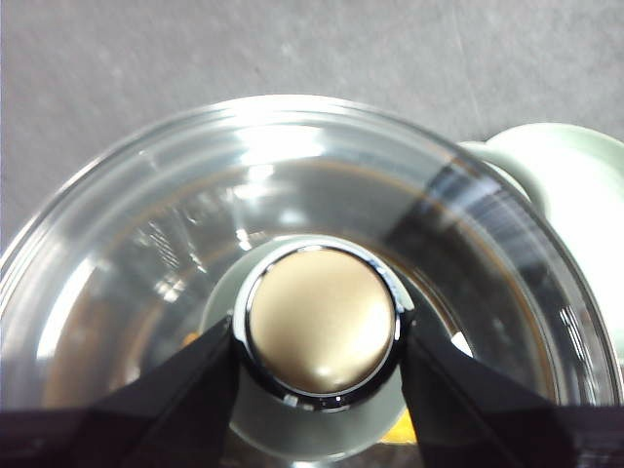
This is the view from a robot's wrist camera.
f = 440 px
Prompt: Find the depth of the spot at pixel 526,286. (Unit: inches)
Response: From the viewpoint of this photo, the spot at pixel 526,286 is 7.1 inches away.

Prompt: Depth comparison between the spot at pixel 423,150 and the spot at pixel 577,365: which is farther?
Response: Of the spot at pixel 423,150 and the spot at pixel 577,365, the one farther from the camera is the spot at pixel 423,150.

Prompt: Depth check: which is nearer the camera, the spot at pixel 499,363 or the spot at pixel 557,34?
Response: Of the spot at pixel 499,363 and the spot at pixel 557,34, the camera is closer to the spot at pixel 499,363.

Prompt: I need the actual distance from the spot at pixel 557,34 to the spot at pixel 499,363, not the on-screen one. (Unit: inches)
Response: The spot at pixel 499,363 lies at a distance from the spot at pixel 557,34 of about 17.3 inches.

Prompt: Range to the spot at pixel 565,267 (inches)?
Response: The range from the camera to the spot at pixel 565,267 is 6.9 inches.

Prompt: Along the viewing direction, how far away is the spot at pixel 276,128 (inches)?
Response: The estimated depth of the spot at pixel 276,128 from the camera is 7.7 inches.

